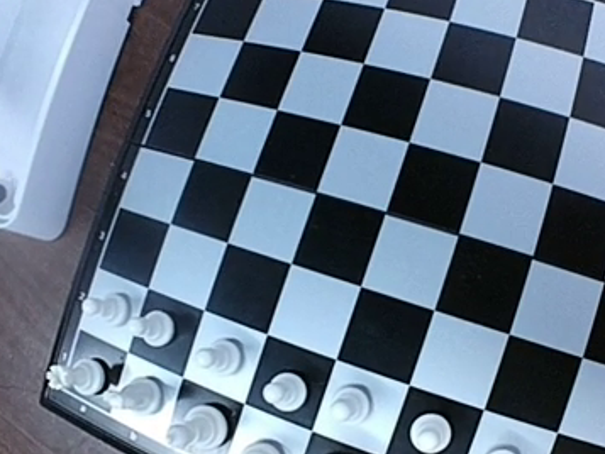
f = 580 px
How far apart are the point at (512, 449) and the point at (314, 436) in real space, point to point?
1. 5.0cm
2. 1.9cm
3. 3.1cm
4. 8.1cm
4.
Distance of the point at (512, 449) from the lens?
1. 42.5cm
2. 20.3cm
2.
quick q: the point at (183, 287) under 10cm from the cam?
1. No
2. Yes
1.
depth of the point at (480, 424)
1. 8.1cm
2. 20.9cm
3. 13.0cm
2.
